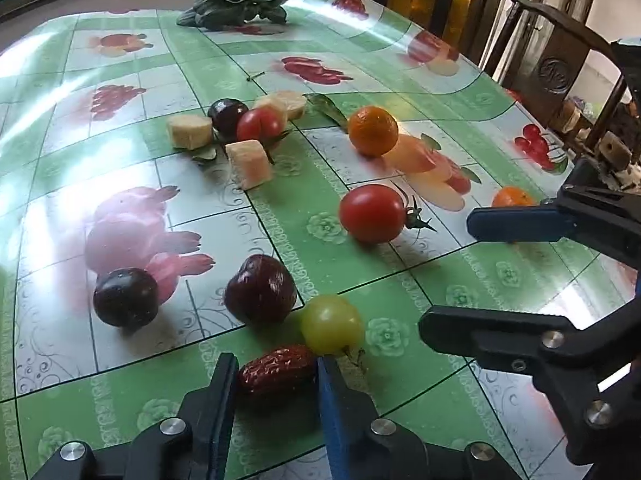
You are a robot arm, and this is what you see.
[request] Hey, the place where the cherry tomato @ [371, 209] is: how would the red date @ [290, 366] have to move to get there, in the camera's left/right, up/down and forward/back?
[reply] Right 0.042 m / up 0.065 m / forward 0.041 m
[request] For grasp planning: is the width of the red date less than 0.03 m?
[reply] Yep
